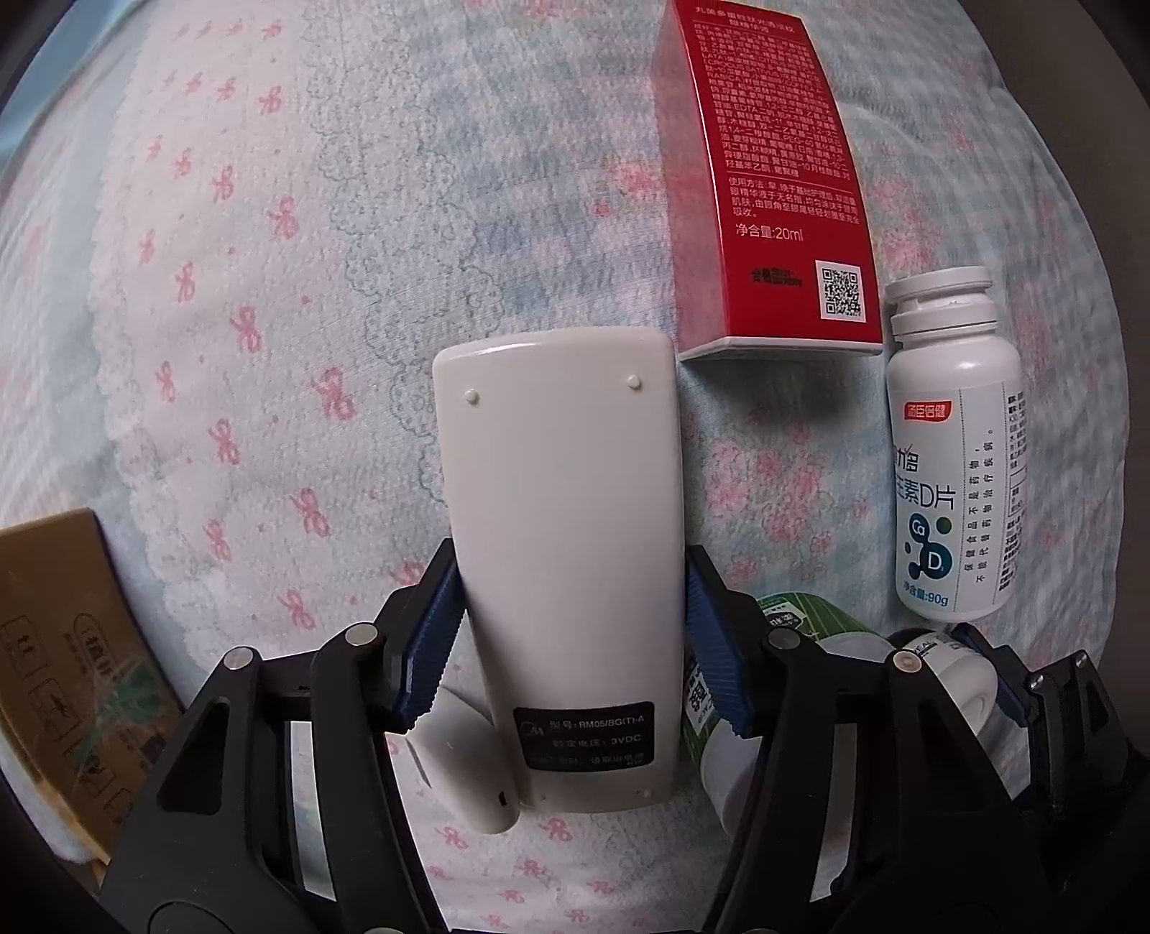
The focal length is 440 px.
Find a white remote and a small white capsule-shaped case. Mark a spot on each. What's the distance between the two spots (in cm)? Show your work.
White remote: at (568, 539), depth ≈ 10.3 cm
Small white capsule-shaped case: at (468, 769), depth ≈ 11.3 cm
Offset across the image ≈ 8.9 cm
Depth offset = 11.3 - 10.3 = 1.0 cm
Total distance = √(offset across the image² + depth offset²) = √(8.9² + 1.0²) = 9.0 cm
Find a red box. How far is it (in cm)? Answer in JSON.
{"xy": [770, 180], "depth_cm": 8.9}
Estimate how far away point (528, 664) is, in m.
0.108
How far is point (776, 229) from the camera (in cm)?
9.1
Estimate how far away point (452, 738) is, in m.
0.115
